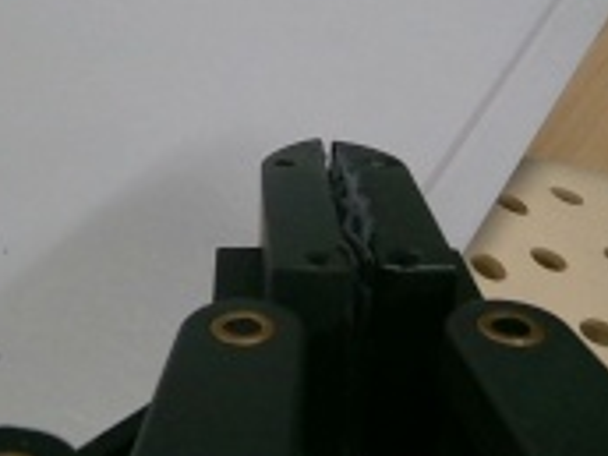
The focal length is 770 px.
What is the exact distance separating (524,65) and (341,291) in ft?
0.26

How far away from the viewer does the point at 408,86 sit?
0.13m

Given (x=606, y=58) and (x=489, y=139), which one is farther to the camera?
(x=606, y=58)

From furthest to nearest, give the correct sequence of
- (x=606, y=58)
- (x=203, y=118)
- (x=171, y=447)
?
1. (x=606, y=58)
2. (x=203, y=118)
3. (x=171, y=447)

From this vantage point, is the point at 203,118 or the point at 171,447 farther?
the point at 203,118

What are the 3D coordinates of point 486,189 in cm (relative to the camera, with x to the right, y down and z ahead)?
(2.5, -0.6, 11.0)

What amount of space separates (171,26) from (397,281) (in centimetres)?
7.0

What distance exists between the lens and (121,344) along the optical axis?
101mm

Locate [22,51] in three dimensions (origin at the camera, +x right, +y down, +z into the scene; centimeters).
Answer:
(-4.4, -2.8, 11.7)

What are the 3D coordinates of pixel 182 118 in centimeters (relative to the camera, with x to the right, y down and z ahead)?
(-1.9, -1.7, 11.9)

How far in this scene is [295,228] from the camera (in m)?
0.08

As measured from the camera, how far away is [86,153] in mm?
112

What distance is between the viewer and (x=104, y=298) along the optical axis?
0.10 m

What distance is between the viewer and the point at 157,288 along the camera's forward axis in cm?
10.5

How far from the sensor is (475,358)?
0.07 meters

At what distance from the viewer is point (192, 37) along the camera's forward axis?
0.13 m

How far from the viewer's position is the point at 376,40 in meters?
0.13

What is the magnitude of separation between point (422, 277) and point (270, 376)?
2.1 cm

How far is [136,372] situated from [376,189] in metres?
0.04

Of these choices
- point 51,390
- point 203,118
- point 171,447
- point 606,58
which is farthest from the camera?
point 606,58

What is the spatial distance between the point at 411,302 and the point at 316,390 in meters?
0.01

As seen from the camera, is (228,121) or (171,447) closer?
(171,447)
